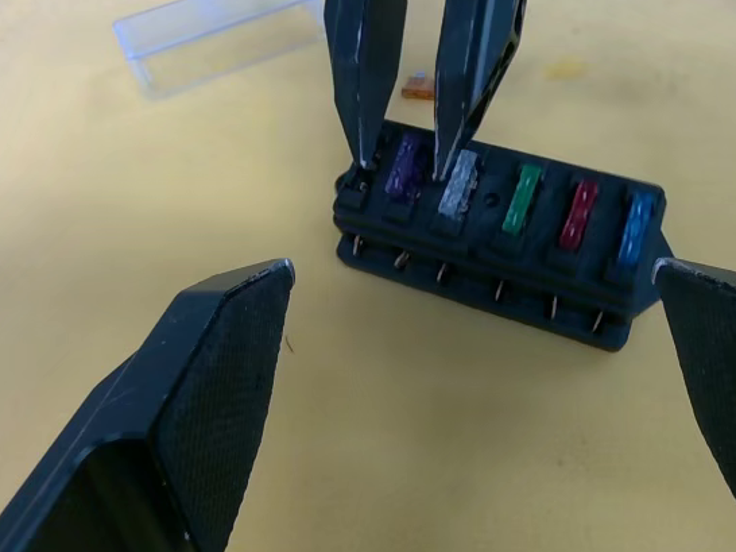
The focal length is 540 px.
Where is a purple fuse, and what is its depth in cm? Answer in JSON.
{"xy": [407, 174], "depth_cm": 16.4}
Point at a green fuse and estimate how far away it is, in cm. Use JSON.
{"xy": [530, 174], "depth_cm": 16.0}
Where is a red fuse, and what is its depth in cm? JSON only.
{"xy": [588, 189], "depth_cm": 15.6}
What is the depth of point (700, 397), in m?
0.09
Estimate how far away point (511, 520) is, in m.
0.13
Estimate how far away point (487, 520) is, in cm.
13.1
